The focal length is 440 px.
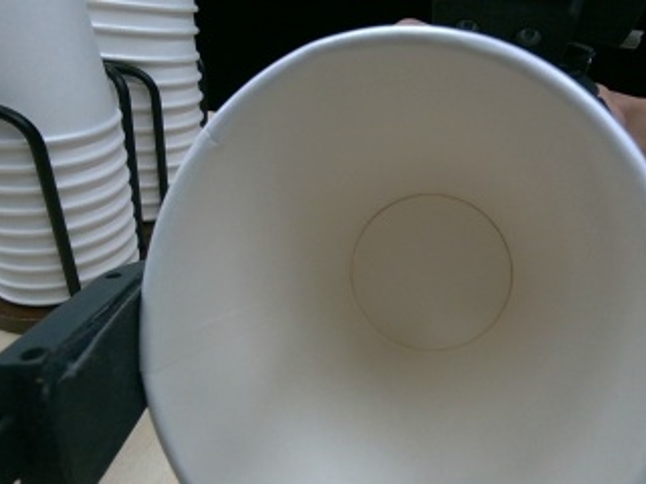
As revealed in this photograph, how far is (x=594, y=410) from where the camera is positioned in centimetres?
6.7

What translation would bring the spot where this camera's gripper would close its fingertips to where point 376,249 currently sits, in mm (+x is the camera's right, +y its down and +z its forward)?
(3, -6, 13)

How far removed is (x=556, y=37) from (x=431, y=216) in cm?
7.0

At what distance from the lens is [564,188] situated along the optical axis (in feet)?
0.23

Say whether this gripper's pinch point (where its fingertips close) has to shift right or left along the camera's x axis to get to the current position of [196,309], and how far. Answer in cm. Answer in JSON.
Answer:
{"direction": "left", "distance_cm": 3.6}

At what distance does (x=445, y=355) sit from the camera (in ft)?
0.40

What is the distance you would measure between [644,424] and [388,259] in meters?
0.08

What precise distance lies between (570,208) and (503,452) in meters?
0.05

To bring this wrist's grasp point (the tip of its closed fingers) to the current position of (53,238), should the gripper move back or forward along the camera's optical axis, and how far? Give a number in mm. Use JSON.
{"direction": "forward", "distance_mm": 121}

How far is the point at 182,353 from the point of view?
0.08m

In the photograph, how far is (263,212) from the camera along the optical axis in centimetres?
8.7

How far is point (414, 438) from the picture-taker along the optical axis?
93 millimetres

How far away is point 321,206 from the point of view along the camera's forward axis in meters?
0.10

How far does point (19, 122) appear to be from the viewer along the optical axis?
0.20 m

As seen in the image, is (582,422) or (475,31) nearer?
(582,422)

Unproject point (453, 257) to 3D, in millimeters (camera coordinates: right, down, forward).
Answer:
(36, 4, 120)

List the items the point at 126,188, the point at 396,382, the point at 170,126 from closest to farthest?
1. the point at 396,382
2. the point at 126,188
3. the point at 170,126

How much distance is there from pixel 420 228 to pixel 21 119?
0.608 feet

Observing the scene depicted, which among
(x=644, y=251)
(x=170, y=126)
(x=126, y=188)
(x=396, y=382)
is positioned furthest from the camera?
(x=170, y=126)

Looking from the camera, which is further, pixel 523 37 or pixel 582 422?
pixel 523 37

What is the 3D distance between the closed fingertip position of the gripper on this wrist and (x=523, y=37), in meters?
0.09

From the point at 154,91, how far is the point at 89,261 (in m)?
0.12

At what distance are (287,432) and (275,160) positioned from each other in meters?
0.06

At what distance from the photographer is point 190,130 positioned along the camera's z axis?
33.0 cm

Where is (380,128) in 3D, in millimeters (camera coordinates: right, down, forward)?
(11, -22, 83)

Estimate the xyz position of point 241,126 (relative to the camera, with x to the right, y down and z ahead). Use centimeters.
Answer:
(-1.3, -1.9, 7.3)

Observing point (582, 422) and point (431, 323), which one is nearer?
point (582, 422)
